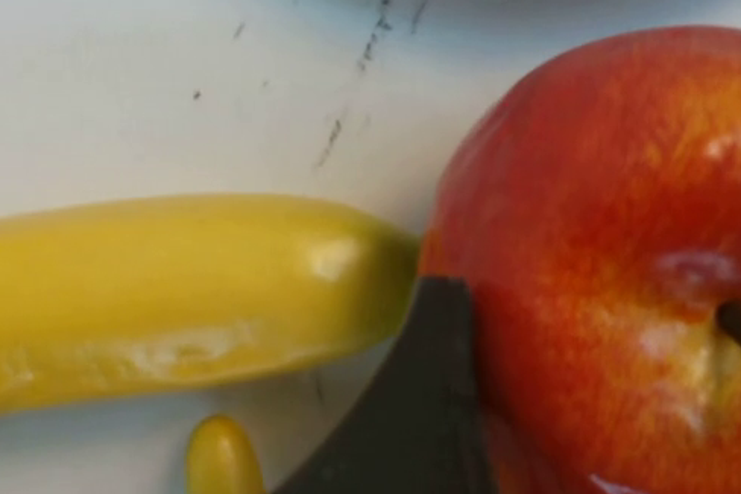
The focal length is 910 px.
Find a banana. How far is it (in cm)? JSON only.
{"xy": [143, 295], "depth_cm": 15.7}
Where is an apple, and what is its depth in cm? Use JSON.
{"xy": [665, 219], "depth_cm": 10.2}
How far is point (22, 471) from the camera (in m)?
0.190
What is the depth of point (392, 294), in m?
0.160
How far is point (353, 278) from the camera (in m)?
0.158
